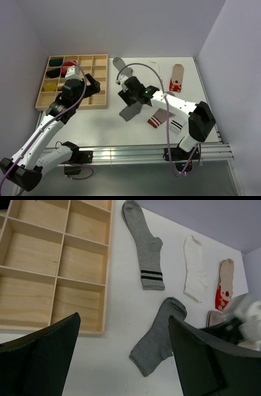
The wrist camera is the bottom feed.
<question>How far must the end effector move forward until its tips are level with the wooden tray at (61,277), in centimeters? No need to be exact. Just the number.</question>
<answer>17</answer>
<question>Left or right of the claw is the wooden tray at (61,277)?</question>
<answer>left</answer>
